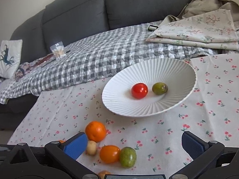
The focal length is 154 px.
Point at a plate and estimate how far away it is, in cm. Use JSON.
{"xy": [184, 74], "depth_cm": 33.8}
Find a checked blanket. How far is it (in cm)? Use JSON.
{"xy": [94, 57], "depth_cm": 53.0}
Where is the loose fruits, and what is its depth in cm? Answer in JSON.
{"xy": [109, 154], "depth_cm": 23.9}
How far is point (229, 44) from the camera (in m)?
0.379
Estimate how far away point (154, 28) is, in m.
0.634
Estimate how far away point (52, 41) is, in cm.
103.6
